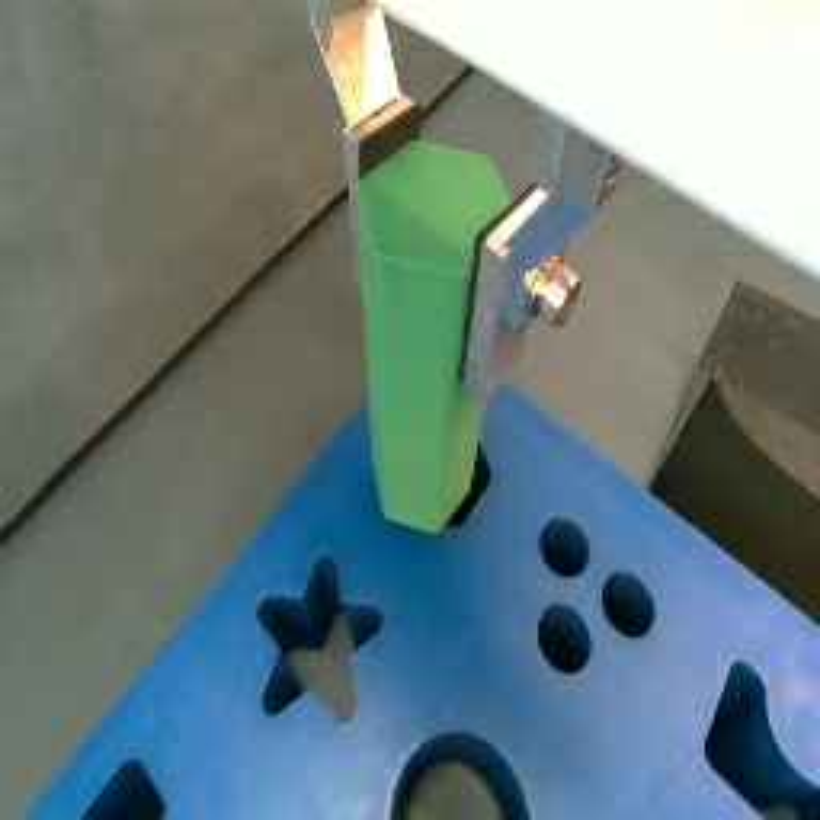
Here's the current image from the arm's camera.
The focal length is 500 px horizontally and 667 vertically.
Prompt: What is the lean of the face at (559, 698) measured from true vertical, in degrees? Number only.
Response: 90

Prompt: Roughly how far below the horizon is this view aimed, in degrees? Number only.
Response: 53

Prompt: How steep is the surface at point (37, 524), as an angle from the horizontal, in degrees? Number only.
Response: 0

